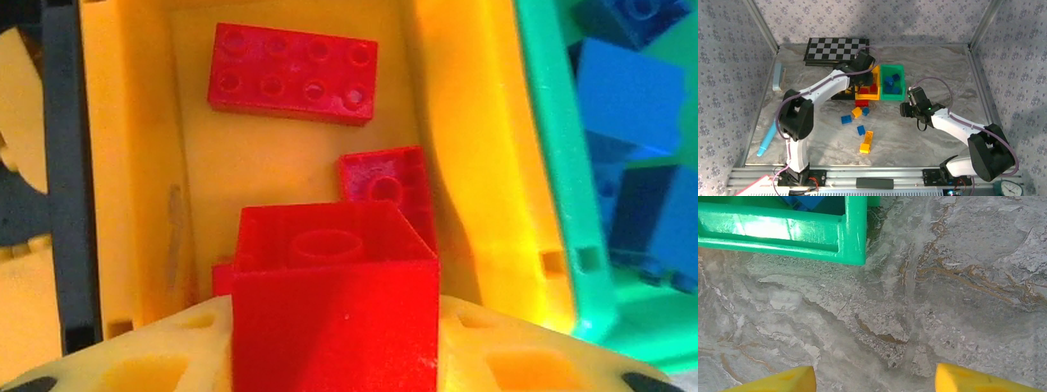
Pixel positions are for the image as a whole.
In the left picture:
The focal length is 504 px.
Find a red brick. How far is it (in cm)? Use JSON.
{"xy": [334, 303], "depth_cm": 7.2}
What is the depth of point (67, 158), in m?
0.127
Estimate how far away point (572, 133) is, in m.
0.141
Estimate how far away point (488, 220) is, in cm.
15.8
